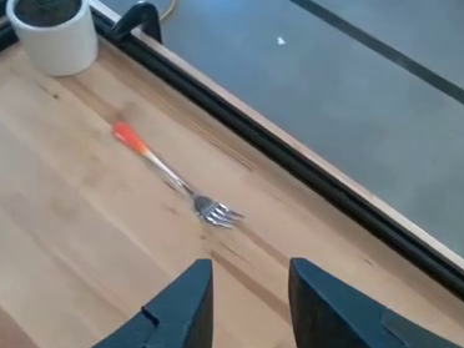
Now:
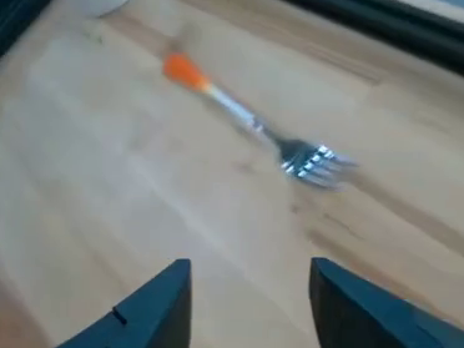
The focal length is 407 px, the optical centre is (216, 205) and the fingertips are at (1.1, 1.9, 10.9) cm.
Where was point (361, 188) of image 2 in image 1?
[241, 230]
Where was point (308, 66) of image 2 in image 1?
[212, 152]
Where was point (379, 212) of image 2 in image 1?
[251, 244]
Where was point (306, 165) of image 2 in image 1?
[211, 213]
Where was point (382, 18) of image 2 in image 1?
[255, 134]
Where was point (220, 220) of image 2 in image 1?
[153, 240]
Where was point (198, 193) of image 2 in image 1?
[138, 221]
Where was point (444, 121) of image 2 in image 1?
[285, 199]
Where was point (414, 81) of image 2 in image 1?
[270, 173]
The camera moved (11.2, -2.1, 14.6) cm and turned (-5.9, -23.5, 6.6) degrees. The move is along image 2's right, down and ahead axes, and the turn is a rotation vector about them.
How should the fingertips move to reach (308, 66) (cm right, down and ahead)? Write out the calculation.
Match in image 1: (212, 152)
Lens distortion: small
Without the rotation = (212, 152) rotated by (5.9, 23.5, -6.6) degrees = (380, 92)
Parallax in x = 380 - 308 = 72 px
Pixels from centre = 380 - 216 = 164 px
Depth = (focal length * move right - pixels from centre * move ahead) / parallax = (407 * 11.2 - 164 * 14.6) / 72 = (4558.4 - 2394.4) / 72 = 2164 / 72 = 30.1 cm
Right of the camera = (x - centre x) * depth / focal length = (308 - 216) * 30.1 / 407 = 6.8 cm
Down from the camera = (y - centre y) * depth / focal length = (66 - 205) * 30.1 / 407 = -10.3 cm
From the fingertips = (right, down, depth) - fingertips = (6.8, -10.3, 30.1) - (1.1, 1.9, 10.9) = (5.7, -12.2, 19.2) cm
Between the fingers? no
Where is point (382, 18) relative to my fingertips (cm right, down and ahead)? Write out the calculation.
Match in image 1: (255, 134)
Lens distortion: small
Without the rotation = (255, 134) rotated by (5.9, 23.5, -6.6) degrees = (432, 61)
Parallax in x = 432 - 382 = 50 px
Pixels from centre = 432 - 216 = 216 px
Depth = (focal length * move right - pixels from centre * move ahead) / parallax = (407 * 11.2 - 216 * 14.6) / 50 = (4558.4 - 3153.6) / 50 = 1404.8 / 50 = 28.1 cm
Right of the camera ~ 11.6 cm
Down from the camera ~ -13.1 cm
From the fingertips = (right, down, depth) - fingertips = (11.6, -13.1, 28.1) - (1.1, 1.9, 10.9) = (10.5, -15.0, 17.2) cm
Between the fingers? no
